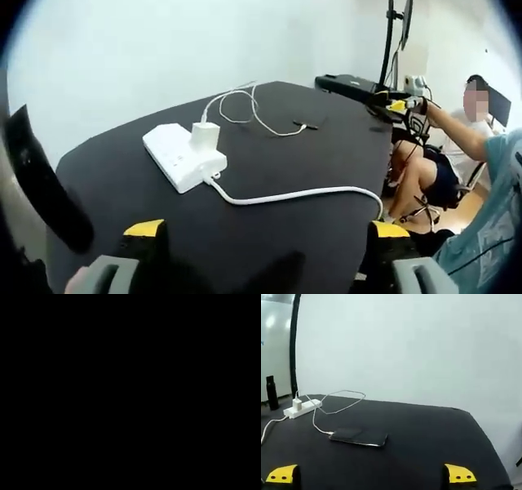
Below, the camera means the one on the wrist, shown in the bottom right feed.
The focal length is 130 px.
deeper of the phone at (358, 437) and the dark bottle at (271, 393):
the dark bottle
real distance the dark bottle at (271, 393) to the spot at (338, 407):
45 centimeters
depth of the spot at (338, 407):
62 centimeters
